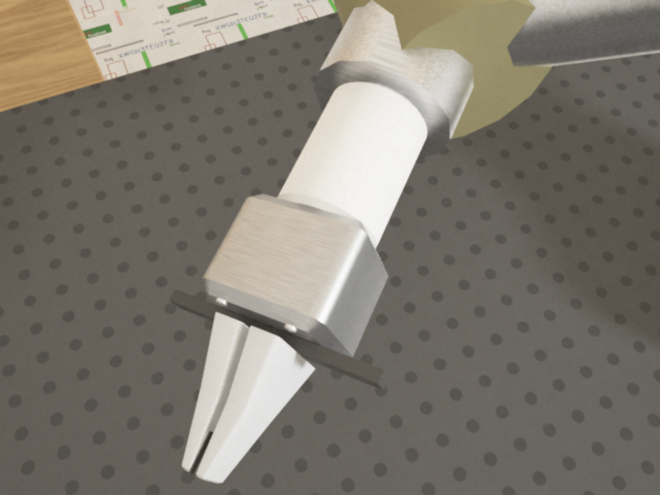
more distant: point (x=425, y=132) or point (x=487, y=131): point (x=487, y=131)
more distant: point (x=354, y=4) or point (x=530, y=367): point (x=530, y=367)
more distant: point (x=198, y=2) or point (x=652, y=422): point (x=198, y=2)
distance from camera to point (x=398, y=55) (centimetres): 25.7
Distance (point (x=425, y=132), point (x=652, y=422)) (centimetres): 24.4
